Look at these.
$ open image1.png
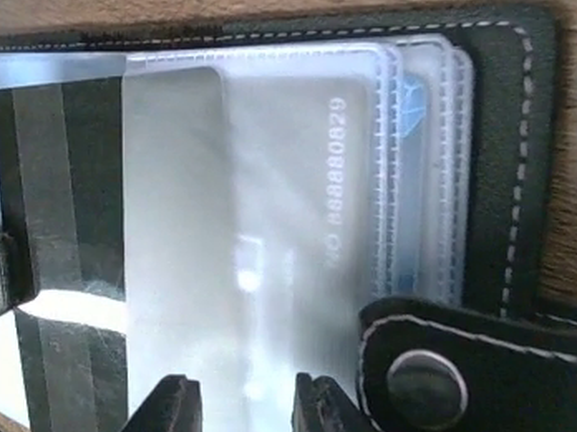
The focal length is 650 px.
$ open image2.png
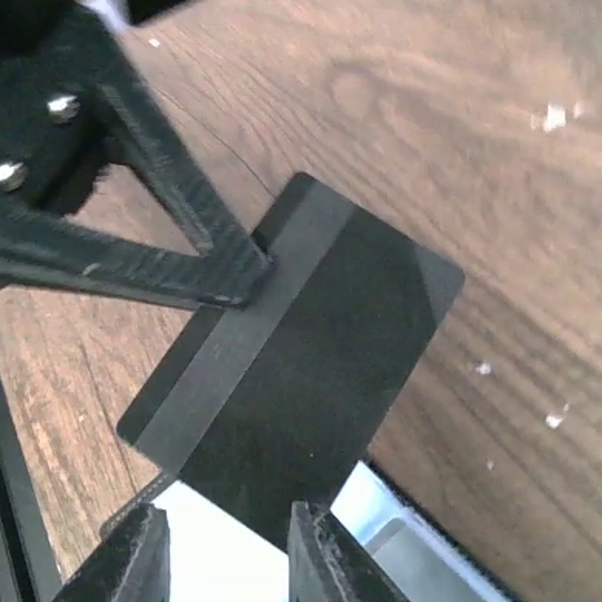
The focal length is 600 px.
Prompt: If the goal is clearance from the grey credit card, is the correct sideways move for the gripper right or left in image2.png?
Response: left

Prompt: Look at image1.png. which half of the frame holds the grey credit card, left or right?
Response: left

